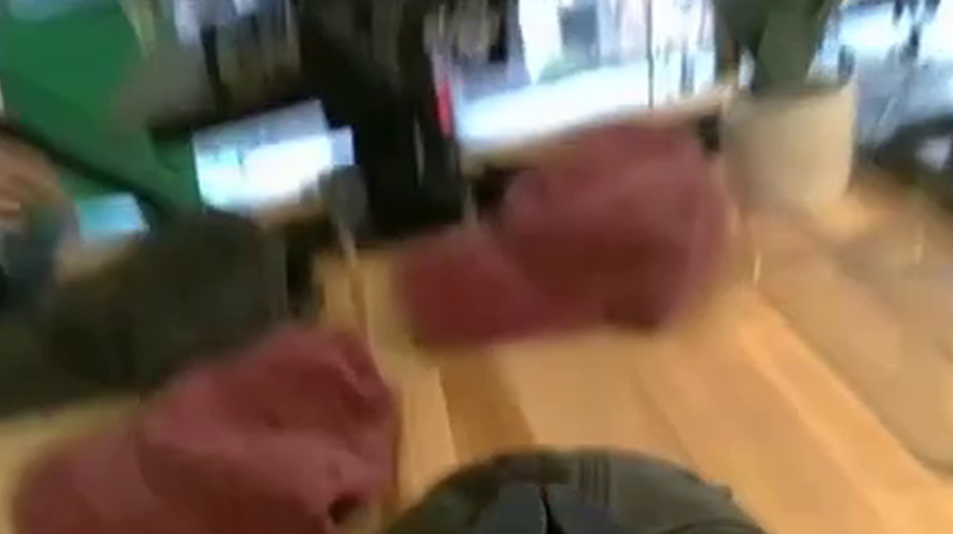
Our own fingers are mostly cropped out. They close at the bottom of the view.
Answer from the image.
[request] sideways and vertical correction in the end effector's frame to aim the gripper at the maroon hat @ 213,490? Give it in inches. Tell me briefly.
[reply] Go 5.5 in to the left and 5.3 in down.
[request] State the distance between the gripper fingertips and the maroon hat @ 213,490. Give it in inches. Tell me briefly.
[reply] It measures 12.6 in.
